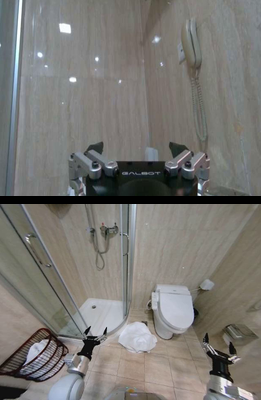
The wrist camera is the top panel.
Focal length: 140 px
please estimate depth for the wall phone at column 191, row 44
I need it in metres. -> 0.748 metres from the camera.
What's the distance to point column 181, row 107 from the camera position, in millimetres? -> Approximately 887 millimetres.
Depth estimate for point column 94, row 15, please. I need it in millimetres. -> I'd estimate 1348 millimetres.
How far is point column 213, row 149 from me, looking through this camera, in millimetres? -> Roughly 665 millimetres.
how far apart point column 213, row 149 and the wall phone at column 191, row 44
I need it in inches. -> It's about 16.6 inches.
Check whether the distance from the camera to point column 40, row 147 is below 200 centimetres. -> Yes
